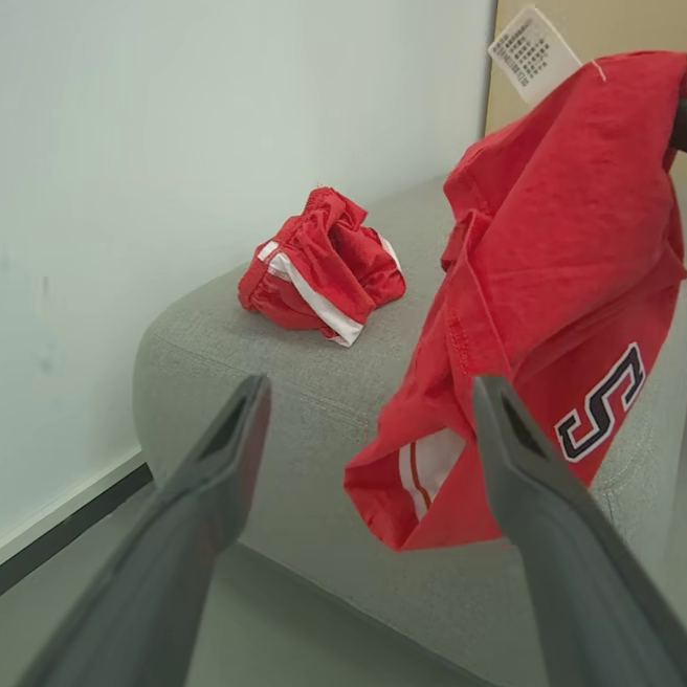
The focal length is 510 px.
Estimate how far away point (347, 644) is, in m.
0.59
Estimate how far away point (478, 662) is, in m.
0.45
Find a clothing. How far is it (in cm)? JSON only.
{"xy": [323, 276], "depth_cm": 45.2}
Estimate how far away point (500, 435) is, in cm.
9.8
